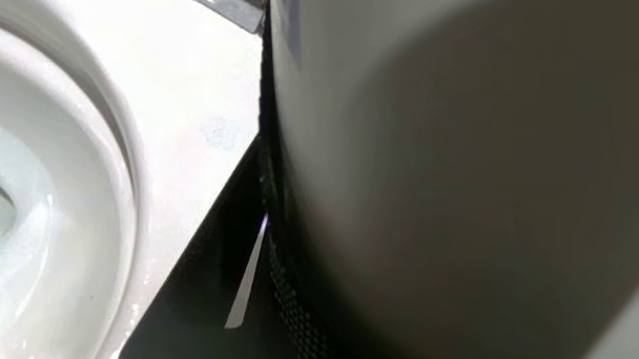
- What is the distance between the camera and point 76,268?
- About 0.433 m.
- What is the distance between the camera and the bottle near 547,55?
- About 0.047 m.
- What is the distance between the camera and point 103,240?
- About 0.418 m.
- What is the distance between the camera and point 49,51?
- About 0.405 m.
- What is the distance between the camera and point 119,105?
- About 0.358 m.
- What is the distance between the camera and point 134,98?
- About 0.358 m.
